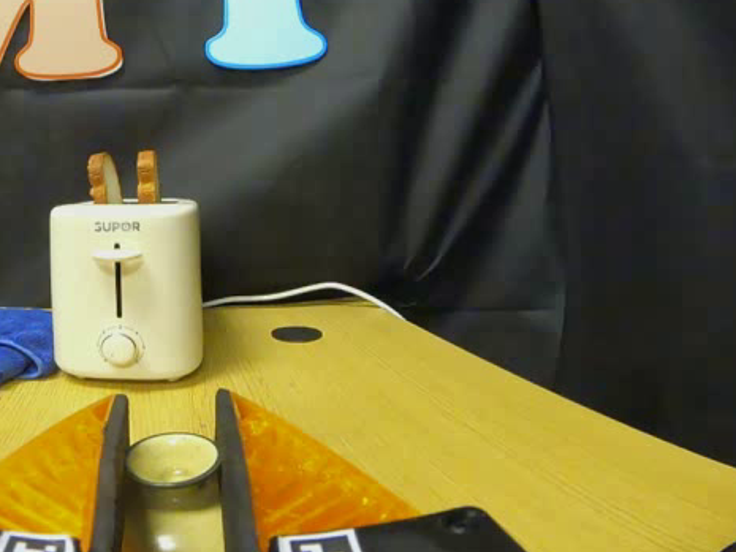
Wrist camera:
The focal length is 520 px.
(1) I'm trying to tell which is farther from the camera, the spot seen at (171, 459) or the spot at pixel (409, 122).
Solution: the spot at pixel (409, 122)
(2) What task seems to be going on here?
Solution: The gripper seems to be grasping or placing a small cup.
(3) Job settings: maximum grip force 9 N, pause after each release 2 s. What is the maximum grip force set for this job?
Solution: The maximum grip force is set to 9 N.
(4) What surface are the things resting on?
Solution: A light wooden table
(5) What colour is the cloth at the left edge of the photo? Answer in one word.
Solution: Blue
